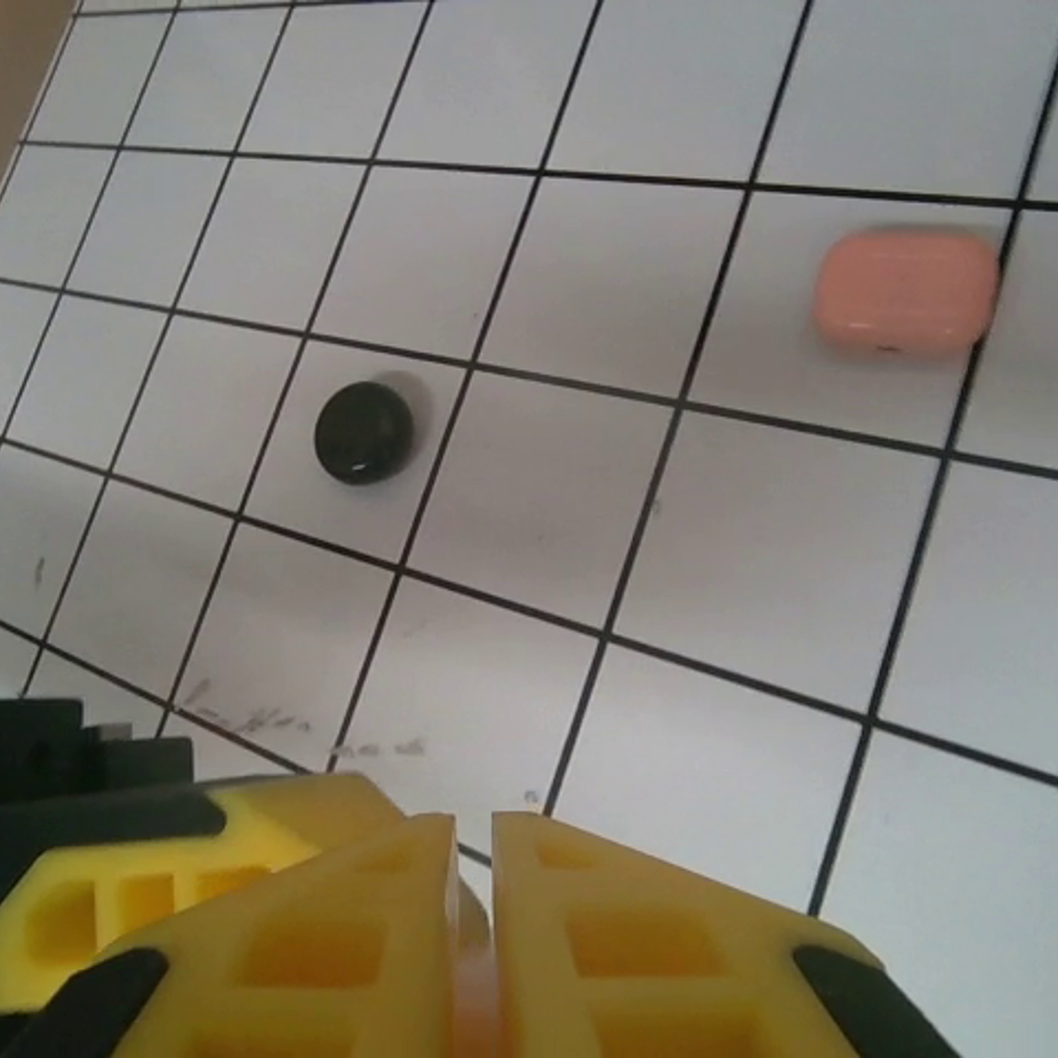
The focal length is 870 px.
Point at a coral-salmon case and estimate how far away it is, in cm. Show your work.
Pixel: (907, 292)
Edges: (904, 228), (904, 355)
Span in the image = 355 - 228 = 127 px
Real span ≈ 4.8 cm
Distance = focal length × real span / span in the image = 870 × 4.8 / 127 = 32.9 cm
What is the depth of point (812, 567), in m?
0.322
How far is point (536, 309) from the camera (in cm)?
39.7
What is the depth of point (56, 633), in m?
0.476
